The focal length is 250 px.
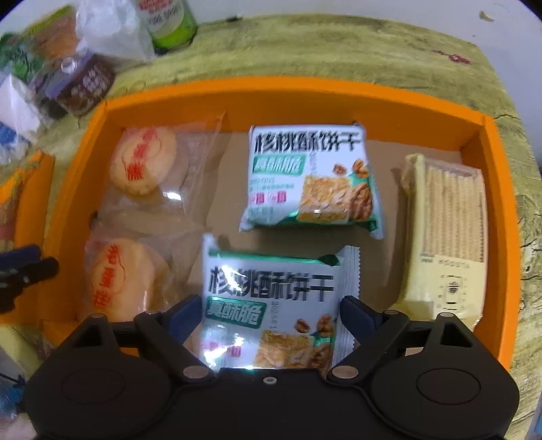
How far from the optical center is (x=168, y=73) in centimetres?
26.9

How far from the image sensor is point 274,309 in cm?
13.2

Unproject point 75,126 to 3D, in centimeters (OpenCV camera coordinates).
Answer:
(-31.3, -17.9, 28.6)

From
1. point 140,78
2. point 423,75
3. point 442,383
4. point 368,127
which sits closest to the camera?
point 442,383

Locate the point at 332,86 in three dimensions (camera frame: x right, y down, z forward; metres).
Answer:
(0.045, -0.111, 0.159)

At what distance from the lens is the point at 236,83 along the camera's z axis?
172 mm

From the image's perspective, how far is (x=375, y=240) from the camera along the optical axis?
0.177m

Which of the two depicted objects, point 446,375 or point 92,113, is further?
point 92,113

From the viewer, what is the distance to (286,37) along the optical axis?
0.252 metres

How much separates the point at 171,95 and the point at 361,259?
0.204m

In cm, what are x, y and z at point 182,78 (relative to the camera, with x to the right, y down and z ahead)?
(-11.2, -20.0, 26.0)

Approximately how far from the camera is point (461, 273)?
0.117 metres

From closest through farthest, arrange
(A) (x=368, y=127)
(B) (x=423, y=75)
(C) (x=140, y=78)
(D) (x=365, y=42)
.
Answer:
1. (A) (x=368, y=127)
2. (B) (x=423, y=75)
3. (D) (x=365, y=42)
4. (C) (x=140, y=78)

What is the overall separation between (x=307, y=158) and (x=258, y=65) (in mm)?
171

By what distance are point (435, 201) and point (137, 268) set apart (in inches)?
7.83

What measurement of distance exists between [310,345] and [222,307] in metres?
0.053

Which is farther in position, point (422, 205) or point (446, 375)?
point (422, 205)

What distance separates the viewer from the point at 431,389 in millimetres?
43

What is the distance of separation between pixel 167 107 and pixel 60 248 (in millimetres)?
164

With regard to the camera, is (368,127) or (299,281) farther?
(368,127)

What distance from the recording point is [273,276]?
0.444 ft

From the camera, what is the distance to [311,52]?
23.8 centimetres
